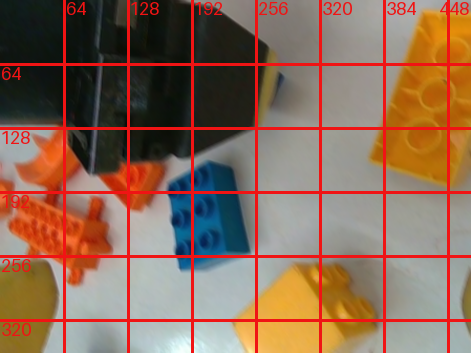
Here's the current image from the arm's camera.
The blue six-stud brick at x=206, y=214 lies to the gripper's left.
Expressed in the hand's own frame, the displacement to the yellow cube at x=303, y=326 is 0.016m to the right, 0.054m down and 0.031m forward.
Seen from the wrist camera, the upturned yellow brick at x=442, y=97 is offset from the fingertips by 0.068m to the right.
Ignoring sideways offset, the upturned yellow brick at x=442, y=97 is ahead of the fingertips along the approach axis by 0.075m.
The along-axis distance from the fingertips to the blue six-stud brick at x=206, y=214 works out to 0.092m.
